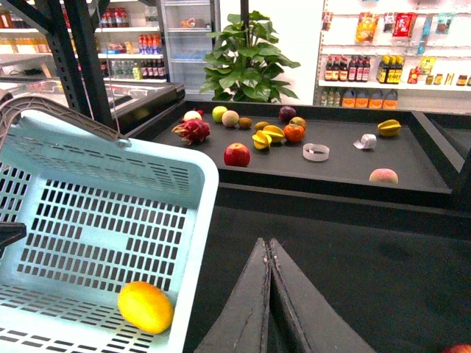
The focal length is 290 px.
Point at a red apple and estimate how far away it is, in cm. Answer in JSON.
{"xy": [237, 154], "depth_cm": 106.3}
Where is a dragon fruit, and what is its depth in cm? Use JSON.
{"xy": [192, 132], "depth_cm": 125.0}
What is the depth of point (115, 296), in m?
0.511
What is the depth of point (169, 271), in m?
0.530
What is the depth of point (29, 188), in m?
0.535
